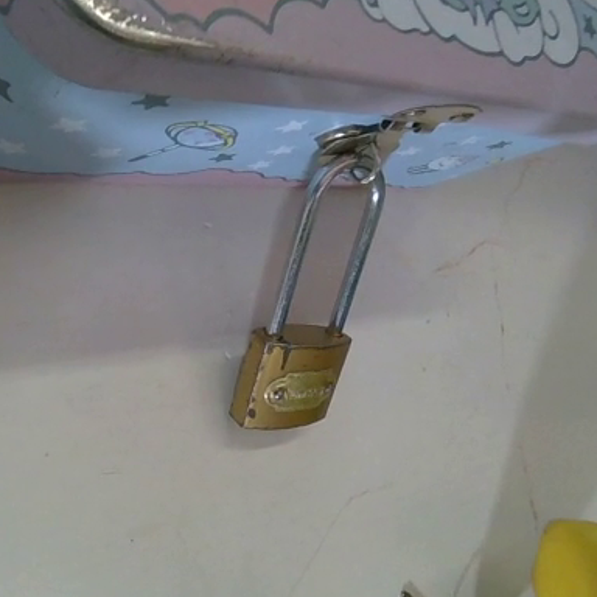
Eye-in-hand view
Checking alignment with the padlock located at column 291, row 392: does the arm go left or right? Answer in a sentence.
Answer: With respect to the fingers, the padlock located at column 291, row 392 is located on the right.
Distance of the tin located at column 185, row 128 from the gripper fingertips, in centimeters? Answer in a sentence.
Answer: Measured from the fingertips, the tin located at column 185, row 128 is 8 cm away.
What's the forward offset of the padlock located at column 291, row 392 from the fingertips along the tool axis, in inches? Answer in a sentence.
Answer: Moving straight along its axis, the tool tip reaches the level of the padlock located at column 291, row 392 after 3 in.
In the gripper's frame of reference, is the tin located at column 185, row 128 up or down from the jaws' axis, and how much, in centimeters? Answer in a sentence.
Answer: The up/down offset of the tin located at column 185, row 128 from the tool axis, in the end effector's frame, is 6 cm up.
